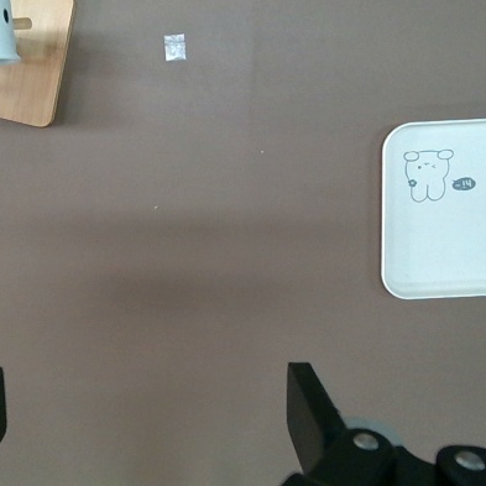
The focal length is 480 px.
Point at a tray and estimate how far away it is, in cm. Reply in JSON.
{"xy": [476, 189], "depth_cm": 58.1}
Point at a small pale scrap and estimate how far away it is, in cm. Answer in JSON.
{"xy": [173, 41], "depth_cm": 56.6}
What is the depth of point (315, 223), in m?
0.594
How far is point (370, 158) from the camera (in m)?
0.581
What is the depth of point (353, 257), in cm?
60.0
